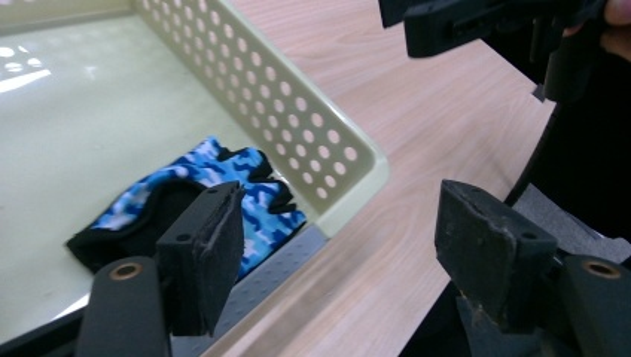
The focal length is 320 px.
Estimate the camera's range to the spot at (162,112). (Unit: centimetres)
24.8 cm
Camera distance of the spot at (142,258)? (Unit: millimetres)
68 mm
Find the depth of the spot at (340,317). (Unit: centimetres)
21.1 cm
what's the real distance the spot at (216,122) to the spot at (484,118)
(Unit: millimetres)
319 mm
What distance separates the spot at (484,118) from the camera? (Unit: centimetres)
39.6 cm
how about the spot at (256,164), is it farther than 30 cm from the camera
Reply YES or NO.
NO
